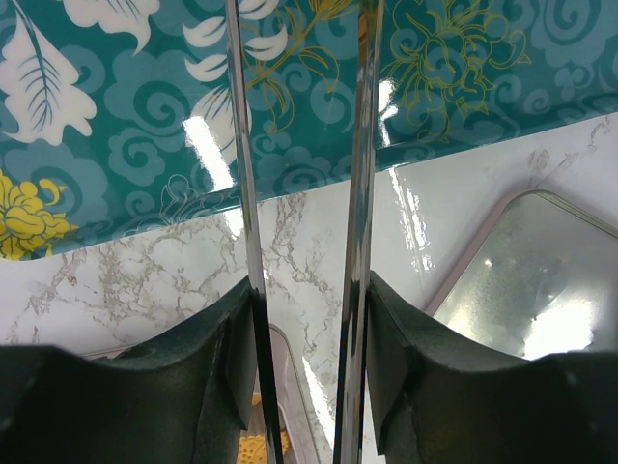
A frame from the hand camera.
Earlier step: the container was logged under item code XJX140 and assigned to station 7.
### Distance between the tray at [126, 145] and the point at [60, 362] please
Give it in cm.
Around 18.3 centimetres, point to point.

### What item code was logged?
XJX140

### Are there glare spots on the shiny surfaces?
Yes, several bright reflections.

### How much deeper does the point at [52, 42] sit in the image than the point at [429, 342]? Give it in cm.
The point at [52, 42] sits 9.2 centimetres further back.

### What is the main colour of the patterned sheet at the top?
The patterned sheet is mainly teal green.

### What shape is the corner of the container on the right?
The container's corner is rounded.

